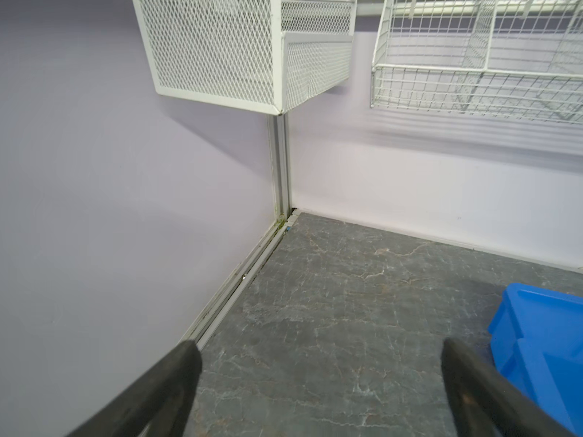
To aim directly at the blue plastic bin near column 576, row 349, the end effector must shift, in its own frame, down.
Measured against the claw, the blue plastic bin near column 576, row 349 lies right.
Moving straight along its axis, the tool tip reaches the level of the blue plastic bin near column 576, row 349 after 142mm.
